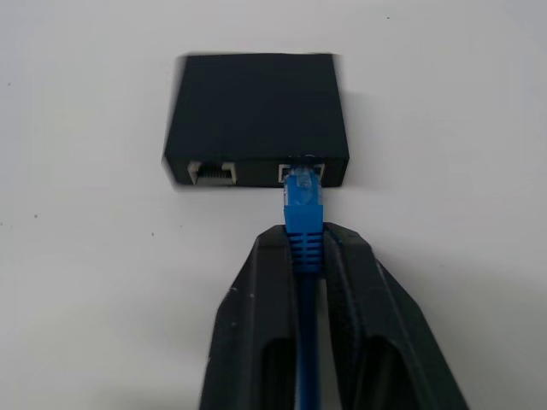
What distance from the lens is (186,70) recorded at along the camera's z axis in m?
0.109

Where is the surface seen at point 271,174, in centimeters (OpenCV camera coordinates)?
(0.1, -0.9, 10.1)

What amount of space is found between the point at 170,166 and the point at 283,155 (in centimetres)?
3.3

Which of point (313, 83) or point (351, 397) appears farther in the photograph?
point (313, 83)

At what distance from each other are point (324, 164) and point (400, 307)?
46 millimetres

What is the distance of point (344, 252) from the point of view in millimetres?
74

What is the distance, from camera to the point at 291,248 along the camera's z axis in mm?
89

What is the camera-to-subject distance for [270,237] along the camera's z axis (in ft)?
0.274

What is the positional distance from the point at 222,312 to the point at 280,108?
6.2cm

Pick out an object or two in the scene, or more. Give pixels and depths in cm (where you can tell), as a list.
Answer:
- small black box (255, 107): 10.1 cm
- blue Ethernet cable (304, 224)

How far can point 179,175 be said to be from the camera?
10.1 cm

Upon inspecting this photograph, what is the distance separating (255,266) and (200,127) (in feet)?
0.156

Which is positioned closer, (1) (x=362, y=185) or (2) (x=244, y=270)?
(2) (x=244, y=270)

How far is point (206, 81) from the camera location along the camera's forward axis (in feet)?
0.349

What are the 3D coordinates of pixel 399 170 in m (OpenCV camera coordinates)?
(0.044, -0.011, 0.113)

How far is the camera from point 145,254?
0.329ft

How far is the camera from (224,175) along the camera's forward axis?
0.332 ft
